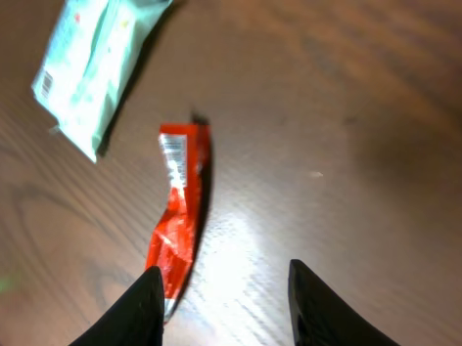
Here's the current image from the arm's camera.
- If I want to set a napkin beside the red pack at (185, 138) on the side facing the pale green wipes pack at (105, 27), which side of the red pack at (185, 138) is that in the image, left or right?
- left
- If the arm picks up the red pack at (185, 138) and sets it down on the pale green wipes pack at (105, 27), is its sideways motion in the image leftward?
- yes
